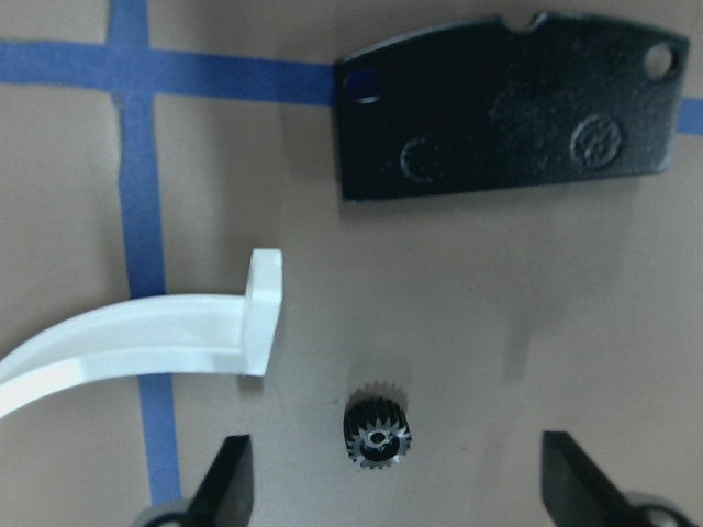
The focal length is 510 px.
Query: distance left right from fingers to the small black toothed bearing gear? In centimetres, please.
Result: 0.5 cm to the left.
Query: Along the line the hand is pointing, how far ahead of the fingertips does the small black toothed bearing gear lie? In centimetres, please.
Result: 1.0 cm.
